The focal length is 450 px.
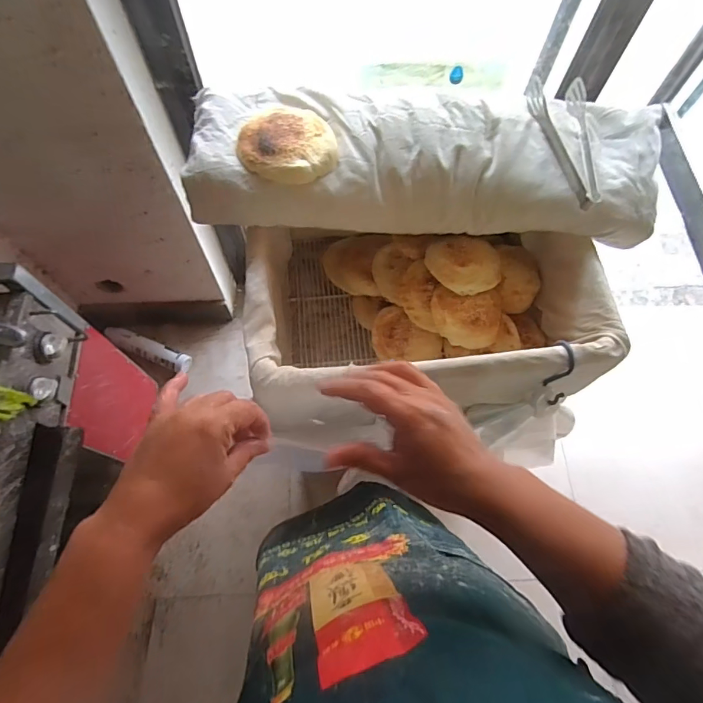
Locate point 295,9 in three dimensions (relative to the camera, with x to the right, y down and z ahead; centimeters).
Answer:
(-10.7, -65.0, 85.6)

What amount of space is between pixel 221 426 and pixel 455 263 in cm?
53.9

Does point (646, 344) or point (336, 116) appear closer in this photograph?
point (336, 116)

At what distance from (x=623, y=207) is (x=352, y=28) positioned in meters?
0.615

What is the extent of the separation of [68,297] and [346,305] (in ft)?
2.887

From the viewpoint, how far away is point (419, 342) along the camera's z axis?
81.7cm

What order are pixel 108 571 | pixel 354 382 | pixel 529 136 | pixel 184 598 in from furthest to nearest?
1. pixel 184 598
2. pixel 529 136
3. pixel 354 382
4. pixel 108 571

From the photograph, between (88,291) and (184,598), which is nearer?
(184,598)

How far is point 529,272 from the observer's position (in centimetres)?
82.9

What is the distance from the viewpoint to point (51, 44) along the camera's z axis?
67.1cm

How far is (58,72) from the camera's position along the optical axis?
71.5 cm

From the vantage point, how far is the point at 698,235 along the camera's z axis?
1.575 meters

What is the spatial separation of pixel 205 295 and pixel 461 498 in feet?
3.787

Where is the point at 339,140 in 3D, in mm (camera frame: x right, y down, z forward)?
(-17, -321, 684)

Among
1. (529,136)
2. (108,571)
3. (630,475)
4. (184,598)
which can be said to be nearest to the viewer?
(108,571)

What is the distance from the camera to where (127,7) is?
29.50 inches

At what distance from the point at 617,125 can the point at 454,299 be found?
0.377m

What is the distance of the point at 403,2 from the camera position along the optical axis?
33.30 inches

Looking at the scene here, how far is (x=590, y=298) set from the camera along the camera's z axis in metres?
0.707

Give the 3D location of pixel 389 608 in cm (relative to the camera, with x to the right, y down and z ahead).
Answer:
(2.7, 18.2, 31.9)

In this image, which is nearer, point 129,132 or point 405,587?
point 405,587

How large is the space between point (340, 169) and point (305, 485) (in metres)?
0.877

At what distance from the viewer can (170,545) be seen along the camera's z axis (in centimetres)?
116.4
